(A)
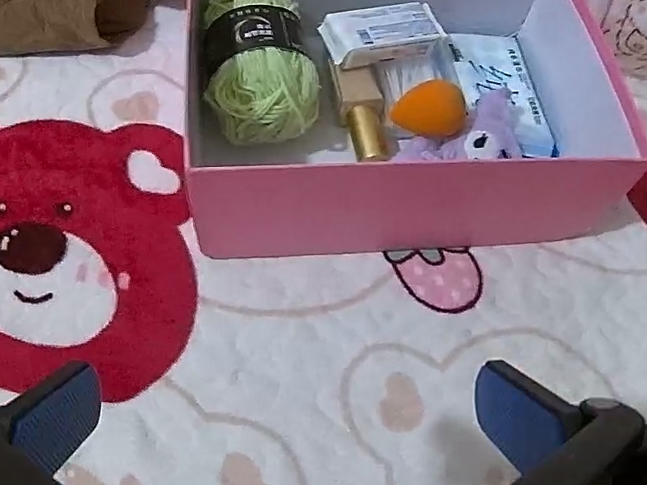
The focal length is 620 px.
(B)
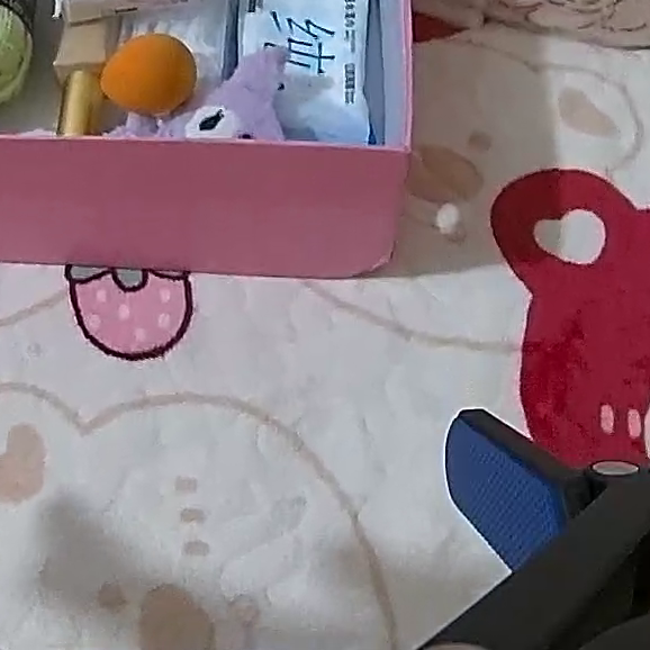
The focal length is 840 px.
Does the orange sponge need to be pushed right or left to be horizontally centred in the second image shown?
right
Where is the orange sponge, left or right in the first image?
right
